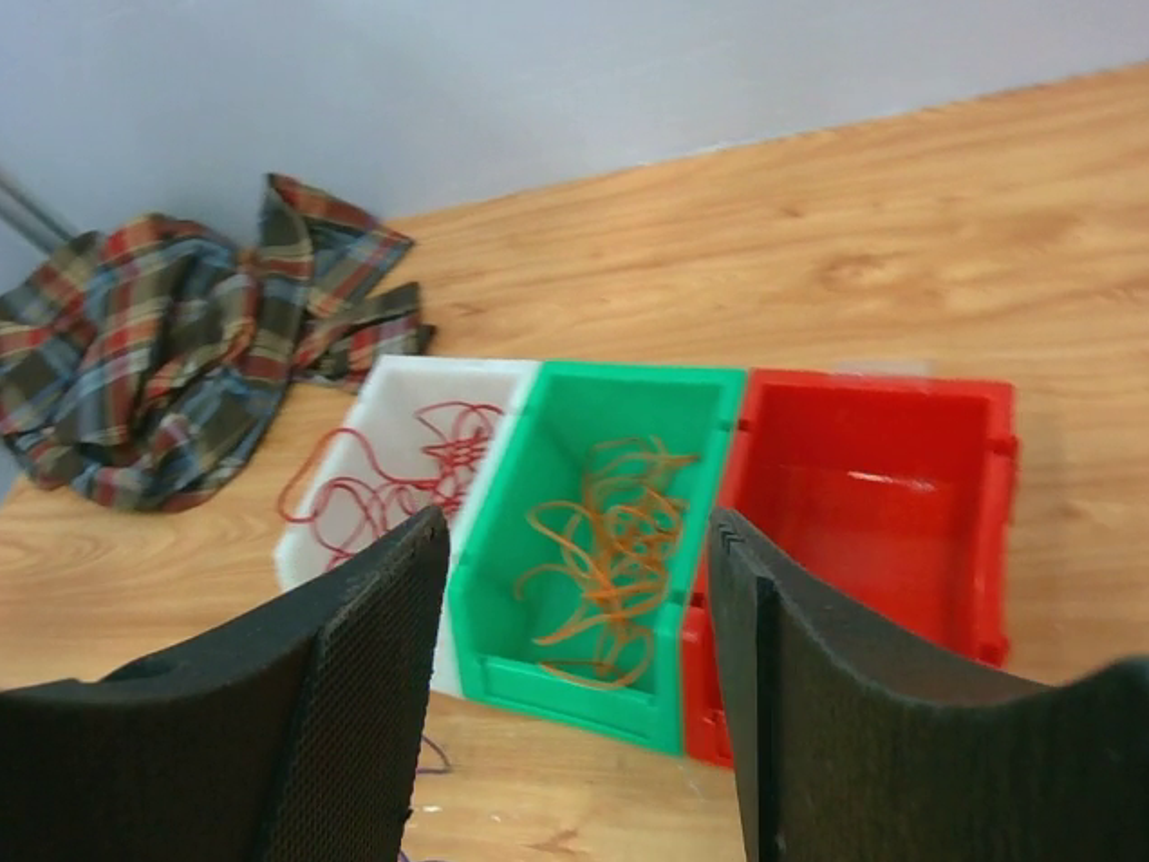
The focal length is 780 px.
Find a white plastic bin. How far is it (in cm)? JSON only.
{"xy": [412, 384], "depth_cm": 48.4}
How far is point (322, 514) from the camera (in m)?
0.448
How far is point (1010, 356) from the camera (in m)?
0.432
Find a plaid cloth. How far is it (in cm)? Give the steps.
Location: (136, 356)
Endpoints: (15, 454), (368, 214)
Size in pixels = √((368 - 15)² + (454 - 214)²) = 427 px
True size ≈ 37.7 cm
Depth = focal length · true size / size in pixels = 780 · 37.7 / 427 = 68.9 cm
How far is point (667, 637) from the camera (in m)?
0.328
